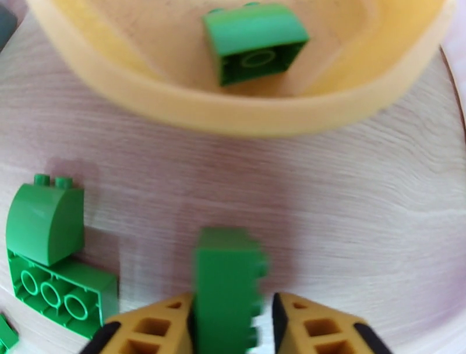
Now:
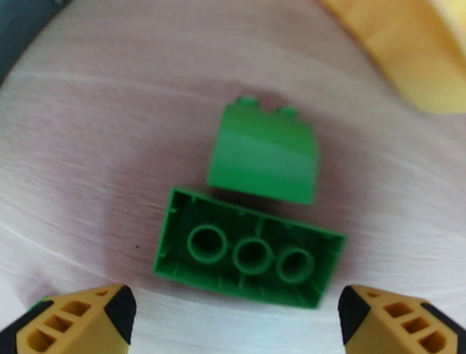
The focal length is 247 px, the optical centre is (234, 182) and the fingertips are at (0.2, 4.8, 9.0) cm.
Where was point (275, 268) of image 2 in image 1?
[65, 305]
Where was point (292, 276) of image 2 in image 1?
[78, 314]
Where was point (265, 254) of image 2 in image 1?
[57, 295]
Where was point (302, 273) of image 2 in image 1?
[84, 313]
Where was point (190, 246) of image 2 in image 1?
[23, 283]
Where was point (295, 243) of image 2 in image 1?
[74, 289]
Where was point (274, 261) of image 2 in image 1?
[63, 301]
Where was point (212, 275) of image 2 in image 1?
[44, 303]
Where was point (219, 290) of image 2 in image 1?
[45, 316]
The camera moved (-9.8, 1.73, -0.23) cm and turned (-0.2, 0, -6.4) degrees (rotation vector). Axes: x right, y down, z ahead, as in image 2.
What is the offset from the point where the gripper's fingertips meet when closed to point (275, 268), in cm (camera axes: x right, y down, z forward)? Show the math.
Match in image 1: (65, 305)
Lens distortion: too large to triangulate
Depth ≈ 8.9 cm
Right of the camera ≈ 1.5 cm
Down from the camera ≈ 3.3 cm
Offset = (right, down, depth) - fingertips = (1.5, 3.3, 8.9) - (0.2, 4.8, 9.0) = (1.3, -1.5, -0.1) cm
Between the fingers? maybe
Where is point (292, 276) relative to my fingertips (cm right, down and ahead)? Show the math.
Match in image 1: (78, 314)
Lens distortion: too large to triangulate
Depth ≈ 8.2 cm
Right of the camera ≈ 2.1 cm
Down from the camera ≈ 3.4 cm
Offset = (right, down, depth) - fingertips = (2.1, 3.4, 8.2) - (0.2, 4.8, 9.0) = (1.9, -1.4, -0.8) cm
Between the fingers? maybe
